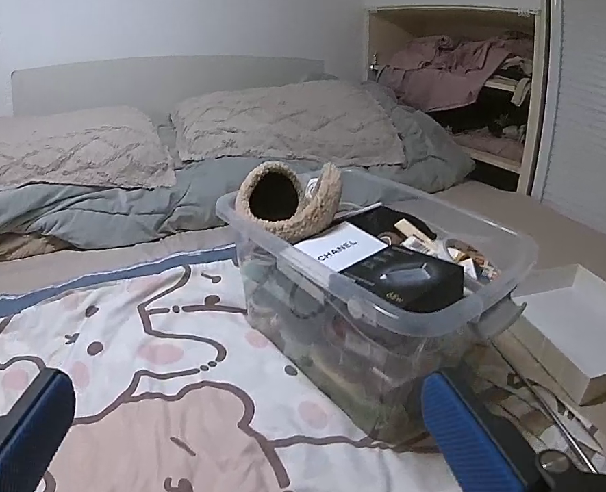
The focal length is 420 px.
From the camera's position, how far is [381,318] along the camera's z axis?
352 millimetres

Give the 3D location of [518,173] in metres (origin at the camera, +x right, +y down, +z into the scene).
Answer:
(0.719, -0.237, 1.250)

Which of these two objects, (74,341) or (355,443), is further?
(74,341)

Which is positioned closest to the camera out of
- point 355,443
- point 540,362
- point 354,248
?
point 355,443

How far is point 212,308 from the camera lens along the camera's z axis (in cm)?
65.4

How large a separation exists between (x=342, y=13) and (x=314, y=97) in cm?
59.1

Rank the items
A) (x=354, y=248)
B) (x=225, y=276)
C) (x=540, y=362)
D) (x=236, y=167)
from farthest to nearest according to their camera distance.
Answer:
(x=236, y=167)
(x=225, y=276)
(x=540, y=362)
(x=354, y=248)

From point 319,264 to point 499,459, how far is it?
1.146 feet

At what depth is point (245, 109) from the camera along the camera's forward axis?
3.770ft

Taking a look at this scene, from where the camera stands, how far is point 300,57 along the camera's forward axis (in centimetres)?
153.7

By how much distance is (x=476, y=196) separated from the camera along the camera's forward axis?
1230 mm

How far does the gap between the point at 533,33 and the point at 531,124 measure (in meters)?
0.400

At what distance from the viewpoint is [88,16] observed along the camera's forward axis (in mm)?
1058

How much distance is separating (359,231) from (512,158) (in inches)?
42.28

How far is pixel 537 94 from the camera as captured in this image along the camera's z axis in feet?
3.628

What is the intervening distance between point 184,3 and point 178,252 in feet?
3.021

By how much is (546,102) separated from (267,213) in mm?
1032

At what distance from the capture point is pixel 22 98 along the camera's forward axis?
40.63 inches

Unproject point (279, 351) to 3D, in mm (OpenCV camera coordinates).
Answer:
(-32, 147, 574)

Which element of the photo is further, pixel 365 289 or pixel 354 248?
pixel 354 248

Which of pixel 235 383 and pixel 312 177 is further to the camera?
pixel 312 177

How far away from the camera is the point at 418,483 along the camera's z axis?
0.375m

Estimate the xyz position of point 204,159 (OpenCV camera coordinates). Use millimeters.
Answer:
(-245, -218, 1026)
